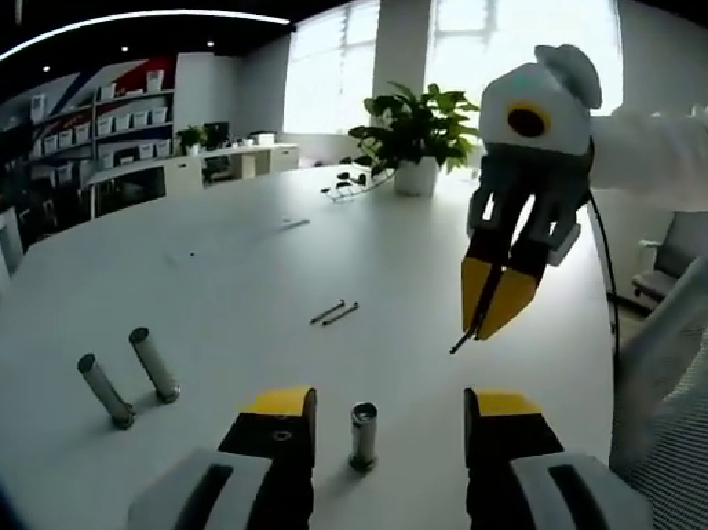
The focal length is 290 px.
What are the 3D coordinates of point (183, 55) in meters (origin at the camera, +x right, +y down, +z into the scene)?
(-3.235, -3.739, 3.607)

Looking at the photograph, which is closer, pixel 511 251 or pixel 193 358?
pixel 511 251

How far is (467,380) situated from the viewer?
0.751 feet

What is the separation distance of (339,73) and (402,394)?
3.802 metres

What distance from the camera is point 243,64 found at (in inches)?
172.70

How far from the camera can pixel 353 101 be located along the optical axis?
3.079 metres

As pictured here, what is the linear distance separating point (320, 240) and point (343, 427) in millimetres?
362

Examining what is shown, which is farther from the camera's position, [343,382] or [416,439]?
[343,382]

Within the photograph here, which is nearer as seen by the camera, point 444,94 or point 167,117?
point 444,94

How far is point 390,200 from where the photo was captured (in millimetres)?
802

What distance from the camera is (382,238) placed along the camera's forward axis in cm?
52.8

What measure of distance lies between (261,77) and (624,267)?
5.628m

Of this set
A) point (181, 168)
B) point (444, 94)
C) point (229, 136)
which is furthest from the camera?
point (229, 136)

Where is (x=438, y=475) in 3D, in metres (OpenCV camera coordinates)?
(0.052, 0.140, 0.151)

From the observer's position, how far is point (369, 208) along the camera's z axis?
0.711m

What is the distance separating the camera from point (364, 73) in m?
2.853

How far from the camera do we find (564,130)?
124 millimetres

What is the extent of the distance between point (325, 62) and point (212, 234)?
3701 mm

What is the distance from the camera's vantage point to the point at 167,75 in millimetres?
3573

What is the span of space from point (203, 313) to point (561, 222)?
0.353 meters

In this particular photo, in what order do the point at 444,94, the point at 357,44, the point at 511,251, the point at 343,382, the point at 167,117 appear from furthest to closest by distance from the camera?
the point at 167,117, the point at 357,44, the point at 444,94, the point at 343,382, the point at 511,251

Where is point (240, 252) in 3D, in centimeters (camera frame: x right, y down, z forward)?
(-18.8, -2.0, 45.7)

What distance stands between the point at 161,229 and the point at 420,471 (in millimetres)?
658
